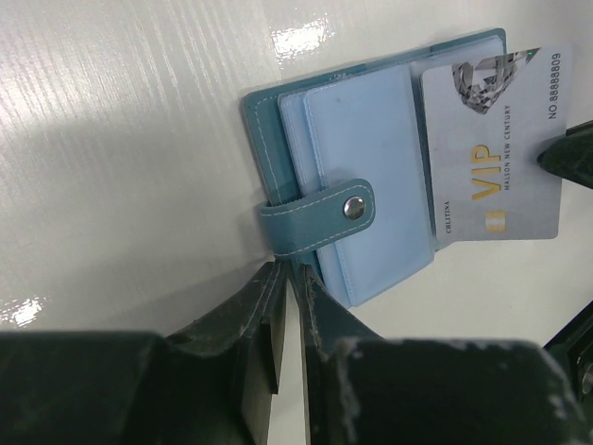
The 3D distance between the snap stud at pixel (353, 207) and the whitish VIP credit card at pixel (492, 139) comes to 7.3 centimeters.
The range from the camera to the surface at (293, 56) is 14.5 centimeters.
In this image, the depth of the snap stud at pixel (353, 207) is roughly 14.3 centimeters.
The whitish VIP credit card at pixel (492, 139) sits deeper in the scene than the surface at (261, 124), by 2.5 centimeters.
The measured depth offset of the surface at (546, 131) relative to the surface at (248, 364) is 7.9 centimeters.
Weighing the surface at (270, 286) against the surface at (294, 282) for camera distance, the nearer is the surface at (270, 286).
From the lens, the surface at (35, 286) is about 11.7 centimeters away.
